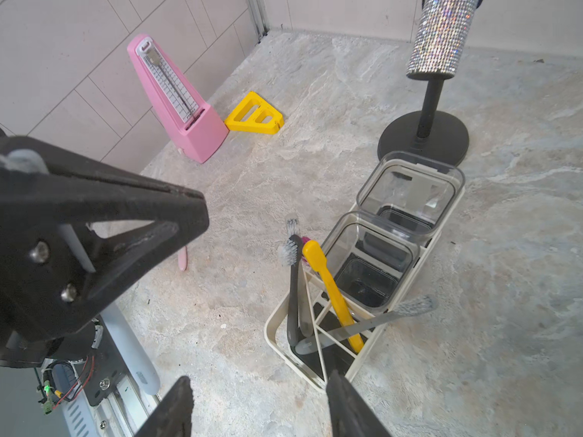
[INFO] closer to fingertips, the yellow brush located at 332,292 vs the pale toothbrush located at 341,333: the yellow brush
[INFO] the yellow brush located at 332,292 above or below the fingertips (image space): above
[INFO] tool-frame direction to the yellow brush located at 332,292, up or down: down
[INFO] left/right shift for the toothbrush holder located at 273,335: right: 1 cm
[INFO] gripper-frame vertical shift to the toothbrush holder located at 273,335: down: 10 cm
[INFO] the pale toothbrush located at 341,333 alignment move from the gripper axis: right: 7 cm and down: 9 cm
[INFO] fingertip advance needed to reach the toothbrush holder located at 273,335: 12 cm
